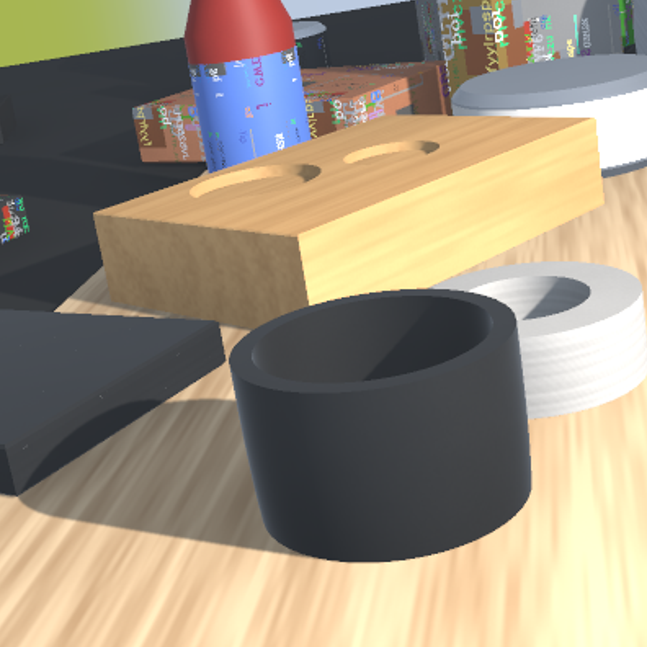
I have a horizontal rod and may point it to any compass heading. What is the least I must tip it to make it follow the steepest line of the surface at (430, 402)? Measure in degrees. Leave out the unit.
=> 90
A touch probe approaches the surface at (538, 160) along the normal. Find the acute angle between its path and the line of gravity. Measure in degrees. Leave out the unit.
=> 90
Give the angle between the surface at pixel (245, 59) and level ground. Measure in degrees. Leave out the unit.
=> 89
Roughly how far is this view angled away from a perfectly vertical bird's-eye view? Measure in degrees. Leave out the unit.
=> 72
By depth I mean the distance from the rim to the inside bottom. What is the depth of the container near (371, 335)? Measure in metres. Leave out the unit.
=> 0.025
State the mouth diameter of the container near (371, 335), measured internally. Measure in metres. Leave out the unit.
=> 0.047
